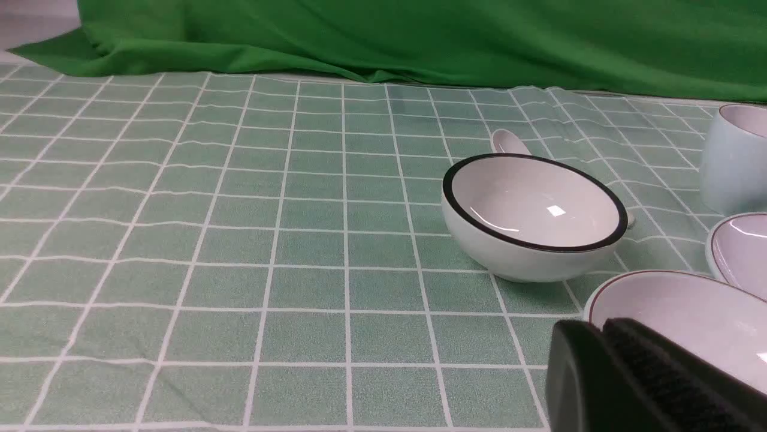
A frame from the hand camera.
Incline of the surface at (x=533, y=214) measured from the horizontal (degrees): 20
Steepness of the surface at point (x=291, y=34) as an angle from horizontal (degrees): 83
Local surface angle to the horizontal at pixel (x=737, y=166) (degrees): 75
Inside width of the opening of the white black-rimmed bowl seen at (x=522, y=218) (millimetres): 105
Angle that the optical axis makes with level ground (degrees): 35
